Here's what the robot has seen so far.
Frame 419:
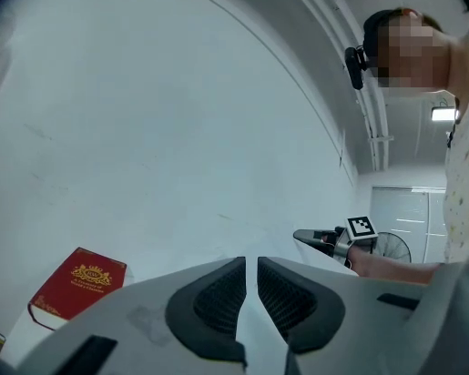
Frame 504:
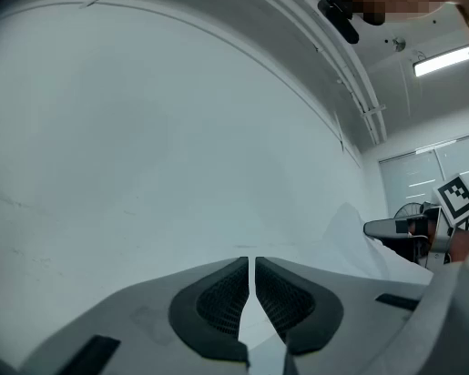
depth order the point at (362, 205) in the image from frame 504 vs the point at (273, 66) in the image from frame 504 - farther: the point at (362, 205) in the image from frame 504
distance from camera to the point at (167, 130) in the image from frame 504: 37.6 cm
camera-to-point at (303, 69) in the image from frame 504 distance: 134.0 cm
